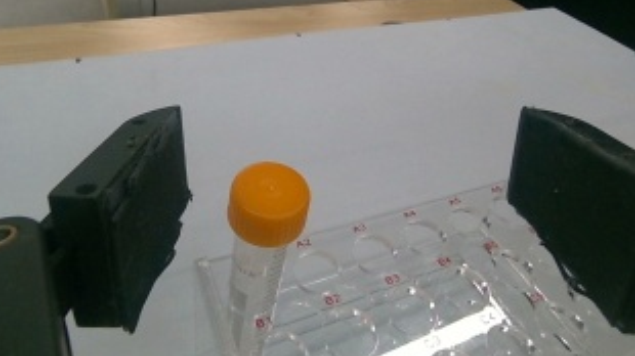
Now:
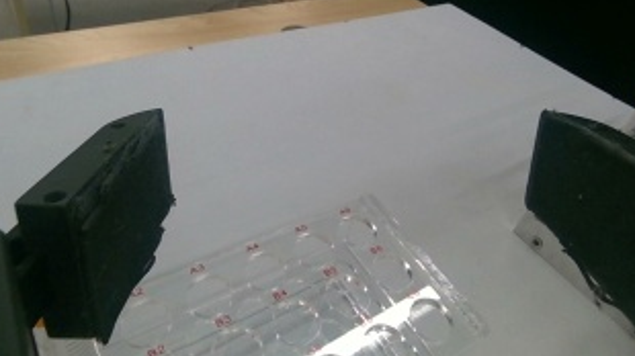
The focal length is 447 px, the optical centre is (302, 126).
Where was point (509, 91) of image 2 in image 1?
[626, 97]
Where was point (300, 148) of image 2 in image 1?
[403, 135]
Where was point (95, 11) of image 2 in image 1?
[176, 9]
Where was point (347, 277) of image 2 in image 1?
[460, 269]
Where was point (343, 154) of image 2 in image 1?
[449, 145]
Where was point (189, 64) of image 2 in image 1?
[288, 47]
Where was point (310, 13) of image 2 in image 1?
[407, 10]
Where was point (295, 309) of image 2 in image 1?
[407, 297]
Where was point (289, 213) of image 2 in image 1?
[396, 199]
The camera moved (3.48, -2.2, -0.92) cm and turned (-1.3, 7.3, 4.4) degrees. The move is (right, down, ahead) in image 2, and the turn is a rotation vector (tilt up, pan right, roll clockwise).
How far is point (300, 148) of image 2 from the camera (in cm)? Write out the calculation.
Same point in image 1: (403, 135)
Lens distortion: small
Corrected for the turn = (403, 135) rotated by (1.3, -7.3, -4.4) degrees = (345, 119)
Shift in x = 345 − 300 = 45 px
Pixels from centre = 345 − 302 = 43 px
Depth = (focal length × move right − pixels from centre × move ahead) ÷ shift = (447 × 3.48 − 43 × (-0.92)) ÷ 45 = (1555.56 − (-39.56)) ÷ 45 = 1595.12 ÷ 45 = 35.4 cm
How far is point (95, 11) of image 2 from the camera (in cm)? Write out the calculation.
Same point in image 1: (176, 9)
Lens distortion: small
Corrected for the turn = (176, 9) rotated by (1.3, -7.3, -4.4) degrees = (101, 5)
Shift in x = 101 − 95 = 6 px, too small to triangulate
Estimated depth ≈ 184.7 cm
